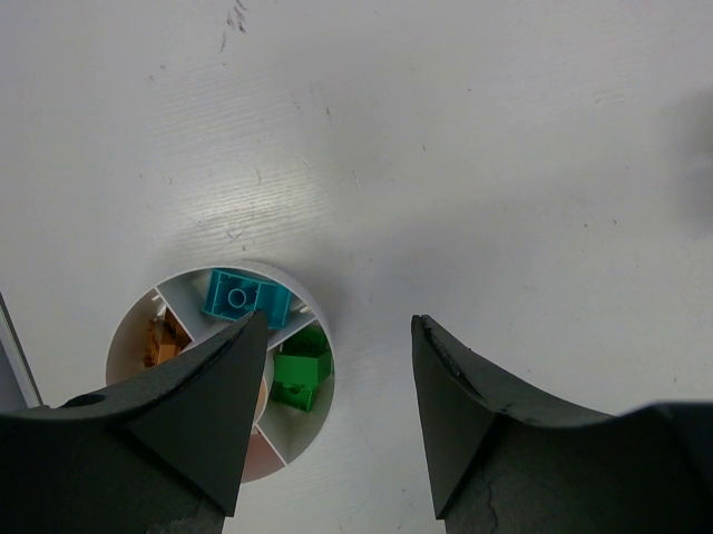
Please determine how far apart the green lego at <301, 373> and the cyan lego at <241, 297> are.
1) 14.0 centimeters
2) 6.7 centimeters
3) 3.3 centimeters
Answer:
2
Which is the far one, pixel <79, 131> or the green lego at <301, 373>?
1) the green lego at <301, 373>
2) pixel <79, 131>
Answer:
2
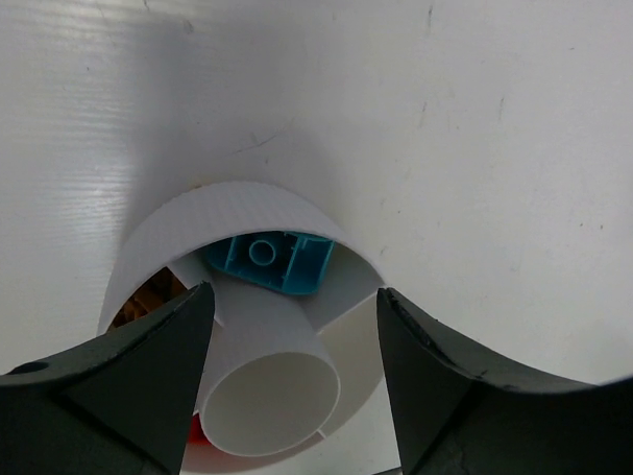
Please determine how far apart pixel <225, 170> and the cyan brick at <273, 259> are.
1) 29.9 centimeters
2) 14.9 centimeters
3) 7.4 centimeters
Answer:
3
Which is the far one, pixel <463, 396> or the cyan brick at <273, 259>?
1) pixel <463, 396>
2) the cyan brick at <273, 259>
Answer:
2
